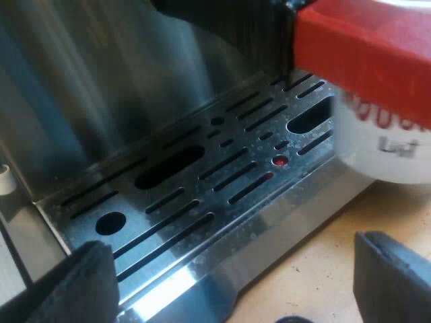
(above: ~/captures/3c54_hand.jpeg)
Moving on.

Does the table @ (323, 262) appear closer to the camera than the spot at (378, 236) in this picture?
No.
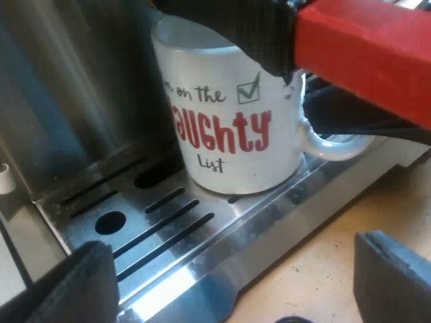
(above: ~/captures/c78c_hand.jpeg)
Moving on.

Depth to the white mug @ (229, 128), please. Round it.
About 21 cm.
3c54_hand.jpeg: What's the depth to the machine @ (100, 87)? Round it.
About 26 cm.
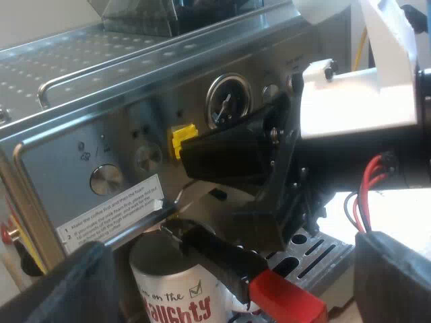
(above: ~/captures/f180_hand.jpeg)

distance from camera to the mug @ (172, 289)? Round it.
About 34 cm.
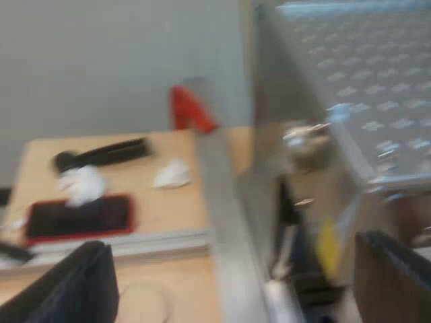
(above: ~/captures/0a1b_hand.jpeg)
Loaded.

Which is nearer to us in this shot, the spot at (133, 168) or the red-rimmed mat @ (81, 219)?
The red-rimmed mat @ (81, 219).
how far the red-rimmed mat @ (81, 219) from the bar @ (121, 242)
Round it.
About 8 cm.
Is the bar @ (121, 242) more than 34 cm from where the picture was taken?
Yes.
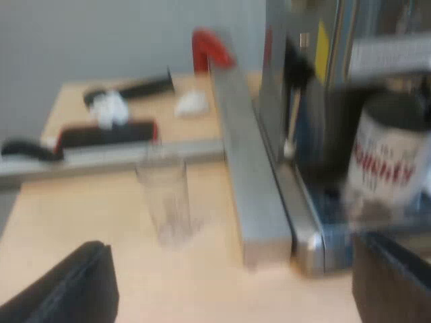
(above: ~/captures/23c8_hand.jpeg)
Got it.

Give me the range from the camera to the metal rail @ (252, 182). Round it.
About 47 cm.
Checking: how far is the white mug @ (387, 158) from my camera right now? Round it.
About 39 cm.
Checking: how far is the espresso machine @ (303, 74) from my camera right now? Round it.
About 40 cm.
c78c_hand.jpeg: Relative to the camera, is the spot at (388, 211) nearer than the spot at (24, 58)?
No.
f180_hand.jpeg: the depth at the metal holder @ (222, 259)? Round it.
About 27 cm.
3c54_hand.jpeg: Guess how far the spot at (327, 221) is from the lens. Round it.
About 29 cm.
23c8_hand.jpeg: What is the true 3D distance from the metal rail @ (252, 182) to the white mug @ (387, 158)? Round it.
About 15 cm.
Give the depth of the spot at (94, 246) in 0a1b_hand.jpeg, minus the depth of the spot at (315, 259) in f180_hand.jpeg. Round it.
-34 cm.
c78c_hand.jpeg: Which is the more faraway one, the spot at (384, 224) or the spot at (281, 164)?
The spot at (384, 224).
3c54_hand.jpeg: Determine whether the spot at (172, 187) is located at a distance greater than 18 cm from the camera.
Yes.
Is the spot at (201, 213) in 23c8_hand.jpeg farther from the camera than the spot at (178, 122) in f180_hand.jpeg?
Yes.
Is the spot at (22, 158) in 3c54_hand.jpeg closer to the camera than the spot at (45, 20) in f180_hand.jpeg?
Yes.
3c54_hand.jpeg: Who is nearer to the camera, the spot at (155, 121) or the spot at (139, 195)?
The spot at (139, 195).
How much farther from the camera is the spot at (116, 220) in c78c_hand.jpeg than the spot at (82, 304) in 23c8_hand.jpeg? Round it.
15 cm.
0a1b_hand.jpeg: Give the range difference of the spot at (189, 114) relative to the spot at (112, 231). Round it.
About 13 cm.
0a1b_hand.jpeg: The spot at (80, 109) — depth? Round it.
About 80 cm.
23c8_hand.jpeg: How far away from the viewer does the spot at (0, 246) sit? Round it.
About 48 cm.
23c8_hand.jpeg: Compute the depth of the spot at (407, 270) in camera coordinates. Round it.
About 9 cm.
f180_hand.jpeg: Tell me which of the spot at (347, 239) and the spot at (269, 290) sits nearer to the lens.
The spot at (269, 290).
